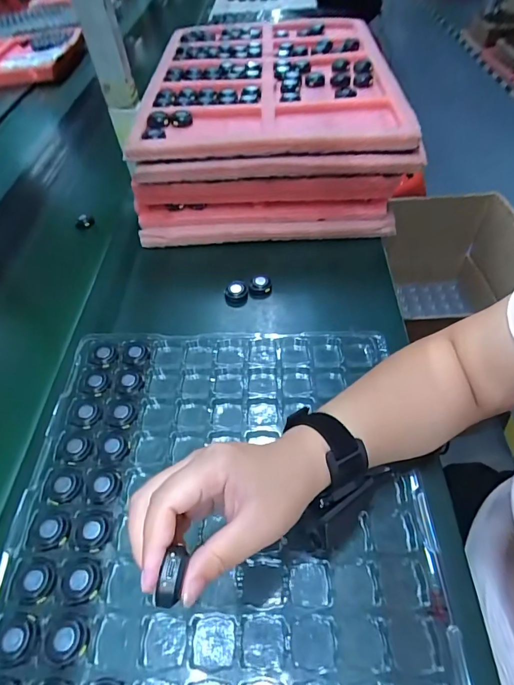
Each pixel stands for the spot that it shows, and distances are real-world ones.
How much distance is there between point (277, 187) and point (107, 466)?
406mm

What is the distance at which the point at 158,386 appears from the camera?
433 mm

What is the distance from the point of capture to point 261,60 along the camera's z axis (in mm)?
689

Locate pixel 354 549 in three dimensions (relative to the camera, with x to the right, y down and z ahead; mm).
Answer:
(83, 177, 337)

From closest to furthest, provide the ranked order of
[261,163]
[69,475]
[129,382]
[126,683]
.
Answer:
[126,683] → [69,475] → [129,382] → [261,163]

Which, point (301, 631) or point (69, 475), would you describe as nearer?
point (301, 631)

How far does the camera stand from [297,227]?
0.57m

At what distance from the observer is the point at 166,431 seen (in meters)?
0.40

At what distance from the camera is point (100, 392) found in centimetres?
42.2

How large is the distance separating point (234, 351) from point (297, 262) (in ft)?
0.67

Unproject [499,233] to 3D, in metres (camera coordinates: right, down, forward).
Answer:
(0.665, -0.298, 1.077)

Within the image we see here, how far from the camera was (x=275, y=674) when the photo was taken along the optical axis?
0.28 metres

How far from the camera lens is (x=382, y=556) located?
0.32 metres

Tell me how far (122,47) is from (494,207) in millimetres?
912

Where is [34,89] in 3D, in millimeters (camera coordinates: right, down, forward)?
(-671, -764, 1186)

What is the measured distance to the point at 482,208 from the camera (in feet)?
3.28

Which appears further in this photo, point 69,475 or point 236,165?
point 236,165

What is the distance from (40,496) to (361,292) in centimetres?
47.7

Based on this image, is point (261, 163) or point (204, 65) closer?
point (261, 163)

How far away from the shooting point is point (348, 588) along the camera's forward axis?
0.31 metres

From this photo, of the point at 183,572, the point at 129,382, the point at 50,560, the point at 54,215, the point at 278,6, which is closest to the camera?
the point at 183,572

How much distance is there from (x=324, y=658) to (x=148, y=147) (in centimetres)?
56.7

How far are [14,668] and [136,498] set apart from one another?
18.0 centimetres
